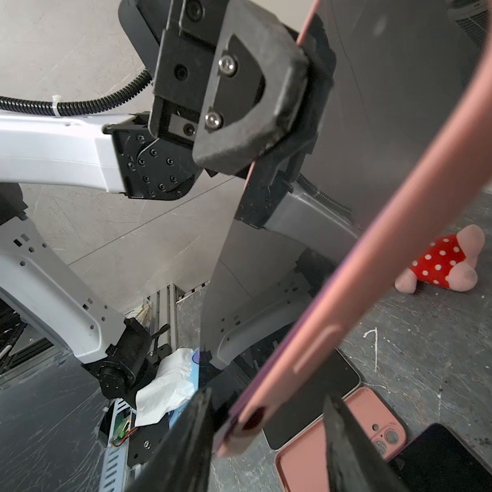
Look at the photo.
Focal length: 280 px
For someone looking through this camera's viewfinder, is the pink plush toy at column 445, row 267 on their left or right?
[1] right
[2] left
1
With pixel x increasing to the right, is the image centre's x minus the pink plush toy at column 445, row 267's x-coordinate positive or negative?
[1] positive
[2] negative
2
